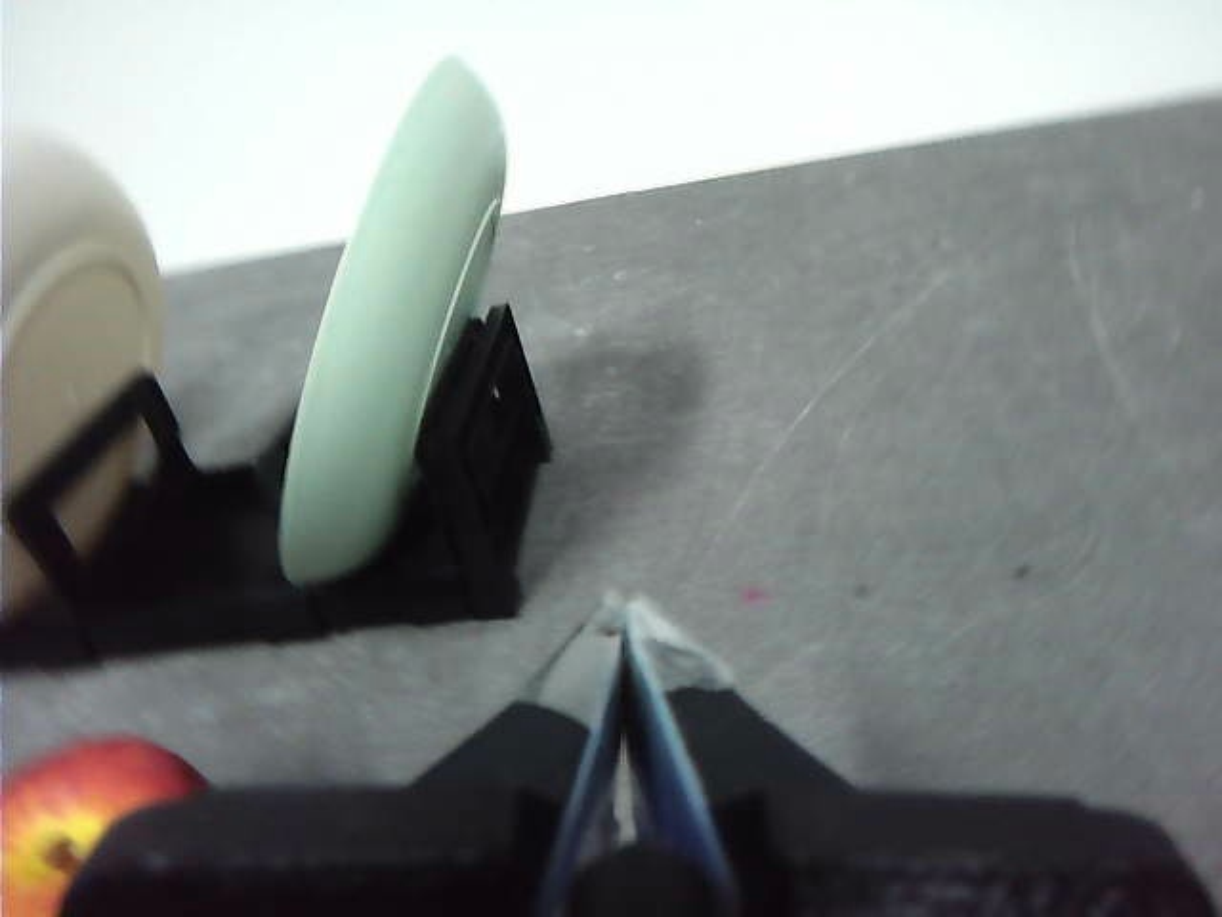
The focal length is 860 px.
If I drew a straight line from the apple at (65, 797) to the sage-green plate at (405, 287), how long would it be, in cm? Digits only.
15.6

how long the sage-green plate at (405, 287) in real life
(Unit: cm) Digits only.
17.9

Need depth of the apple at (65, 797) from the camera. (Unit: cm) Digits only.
21.2

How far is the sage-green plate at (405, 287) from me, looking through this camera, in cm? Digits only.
24.6

